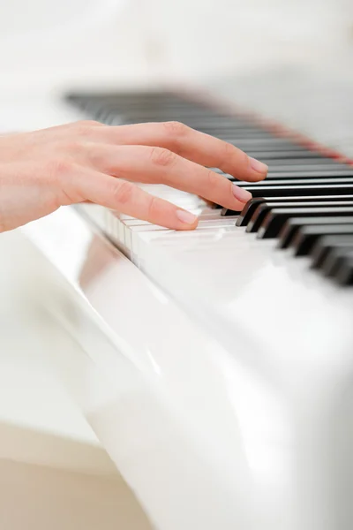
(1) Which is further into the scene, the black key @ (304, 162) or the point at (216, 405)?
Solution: I'd go with the black key @ (304, 162).
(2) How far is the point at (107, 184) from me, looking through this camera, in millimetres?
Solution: I'd say 664 millimetres.
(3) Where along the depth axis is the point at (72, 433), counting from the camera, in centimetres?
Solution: The point at (72, 433) sits about 76.6 centimetres away.
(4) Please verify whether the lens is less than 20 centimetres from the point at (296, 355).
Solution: No
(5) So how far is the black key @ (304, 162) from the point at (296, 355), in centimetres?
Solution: The distance is about 24.9 centimetres.
